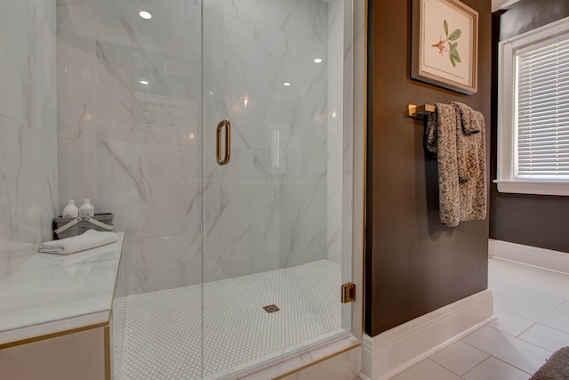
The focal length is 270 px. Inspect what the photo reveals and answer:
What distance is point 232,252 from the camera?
2186 mm

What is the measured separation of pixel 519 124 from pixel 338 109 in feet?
6.48

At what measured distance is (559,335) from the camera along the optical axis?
1.56 metres

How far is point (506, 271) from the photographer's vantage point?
2.62m

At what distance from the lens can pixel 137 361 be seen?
1.26 metres

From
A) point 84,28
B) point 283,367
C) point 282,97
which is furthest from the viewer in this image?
point 282,97

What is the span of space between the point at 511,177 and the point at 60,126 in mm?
3938

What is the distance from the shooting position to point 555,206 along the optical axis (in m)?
2.54

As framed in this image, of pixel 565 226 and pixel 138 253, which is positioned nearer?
pixel 138 253

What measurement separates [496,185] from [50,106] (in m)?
3.92

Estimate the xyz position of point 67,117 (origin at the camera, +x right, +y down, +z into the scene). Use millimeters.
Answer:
(-1329, -440, 1657)

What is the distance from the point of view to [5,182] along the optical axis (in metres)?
0.92

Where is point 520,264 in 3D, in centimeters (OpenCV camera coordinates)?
(241, 76, 277)

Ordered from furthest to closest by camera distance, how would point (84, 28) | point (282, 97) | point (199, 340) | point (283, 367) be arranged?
point (282, 97), point (84, 28), point (199, 340), point (283, 367)

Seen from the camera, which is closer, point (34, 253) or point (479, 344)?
point (34, 253)

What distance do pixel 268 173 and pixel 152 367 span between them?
4.95 ft

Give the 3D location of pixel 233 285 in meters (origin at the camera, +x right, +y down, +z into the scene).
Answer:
(-0.40, 0.74, 2.10)

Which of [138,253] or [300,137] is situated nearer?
[138,253]

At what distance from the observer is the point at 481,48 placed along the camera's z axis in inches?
66.2

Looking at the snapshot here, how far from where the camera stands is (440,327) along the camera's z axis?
4.90ft

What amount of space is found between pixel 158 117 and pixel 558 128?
3514mm

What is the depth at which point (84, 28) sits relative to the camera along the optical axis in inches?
67.1

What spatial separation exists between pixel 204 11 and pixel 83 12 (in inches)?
30.2
